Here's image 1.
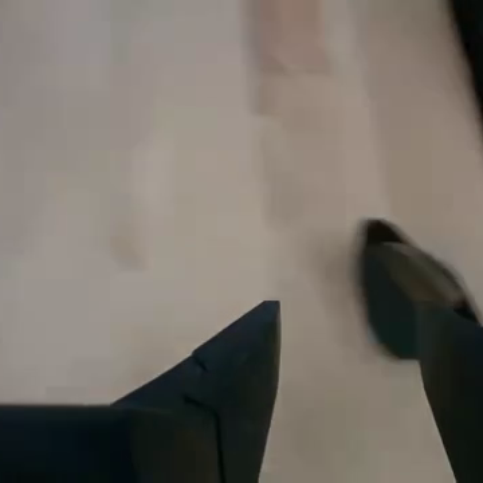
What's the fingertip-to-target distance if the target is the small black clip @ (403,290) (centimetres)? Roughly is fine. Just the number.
4
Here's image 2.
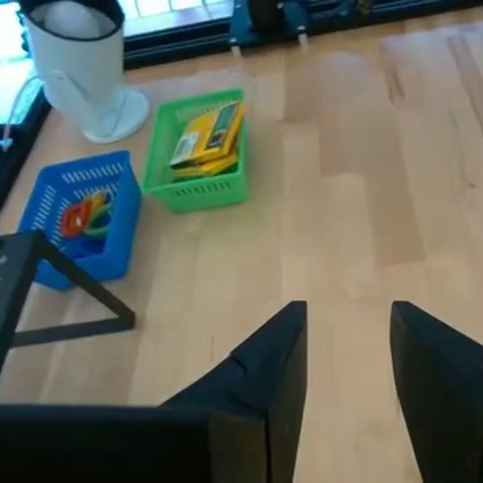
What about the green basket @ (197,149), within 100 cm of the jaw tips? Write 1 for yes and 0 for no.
1
